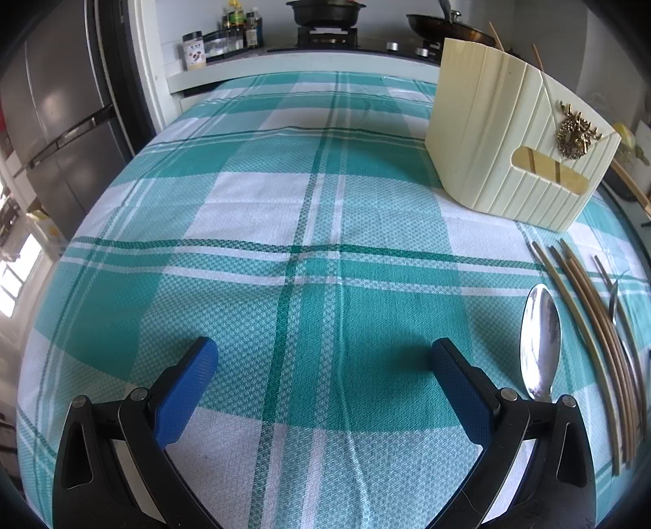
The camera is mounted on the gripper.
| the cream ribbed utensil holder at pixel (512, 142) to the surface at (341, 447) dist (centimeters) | 20.0 |
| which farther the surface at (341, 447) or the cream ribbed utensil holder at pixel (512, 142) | cream ribbed utensil holder at pixel (512, 142) |
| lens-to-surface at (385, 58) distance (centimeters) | 40.7 |
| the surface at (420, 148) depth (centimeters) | 22.8 |
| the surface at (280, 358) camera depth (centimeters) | 10.9 |
